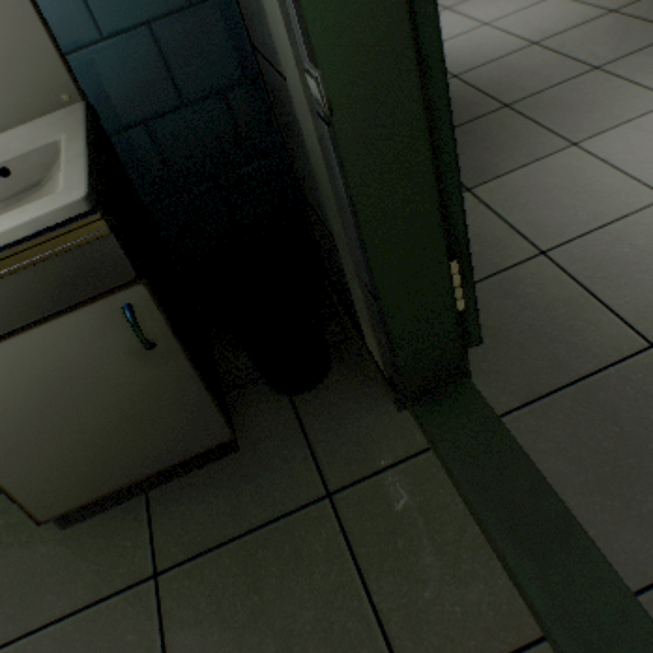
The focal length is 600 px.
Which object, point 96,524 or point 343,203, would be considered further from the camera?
point 96,524

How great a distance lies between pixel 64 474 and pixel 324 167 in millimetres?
1070

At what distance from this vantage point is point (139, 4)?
1.46m

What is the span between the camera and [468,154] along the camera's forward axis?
2655mm

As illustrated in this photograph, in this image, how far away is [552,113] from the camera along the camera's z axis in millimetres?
2719

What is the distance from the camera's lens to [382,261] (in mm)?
1421

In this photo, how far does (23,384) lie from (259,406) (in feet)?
2.47

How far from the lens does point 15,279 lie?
1.21 m

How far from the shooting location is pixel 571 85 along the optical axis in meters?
2.85

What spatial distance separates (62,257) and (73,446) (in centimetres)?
59

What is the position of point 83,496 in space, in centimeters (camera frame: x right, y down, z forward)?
(-68, 46, 170)

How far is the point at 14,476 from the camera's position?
157cm

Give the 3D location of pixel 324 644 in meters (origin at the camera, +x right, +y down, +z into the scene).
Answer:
(-0.01, 0.70, 1.44)

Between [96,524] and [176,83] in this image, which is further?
[96,524]

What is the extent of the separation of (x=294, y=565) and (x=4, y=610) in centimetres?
82

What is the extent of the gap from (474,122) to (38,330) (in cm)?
227

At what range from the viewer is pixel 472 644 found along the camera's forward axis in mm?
1377

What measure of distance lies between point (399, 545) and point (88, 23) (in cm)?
154

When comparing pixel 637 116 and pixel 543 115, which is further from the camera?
pixel 543 115

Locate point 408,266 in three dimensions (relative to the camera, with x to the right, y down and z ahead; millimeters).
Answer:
(196, -155, 1460)

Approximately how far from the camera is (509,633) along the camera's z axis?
1.38m

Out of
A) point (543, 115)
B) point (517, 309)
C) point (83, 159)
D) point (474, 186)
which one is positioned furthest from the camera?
point (543, 115)

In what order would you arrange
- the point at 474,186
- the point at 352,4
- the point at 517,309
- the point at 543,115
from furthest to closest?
1. the point at 543,115
2. the point at 474,186
3. the point at 517,309
4. the point at 352,4
